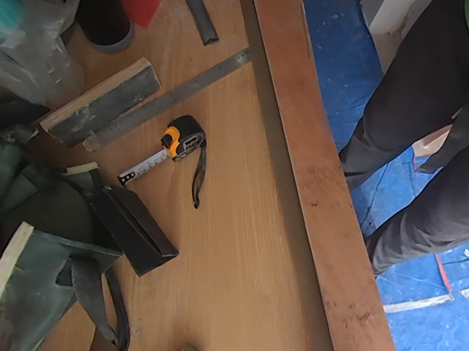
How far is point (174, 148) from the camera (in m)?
0.37
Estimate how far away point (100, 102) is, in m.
0.41
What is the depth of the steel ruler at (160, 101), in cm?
46.2
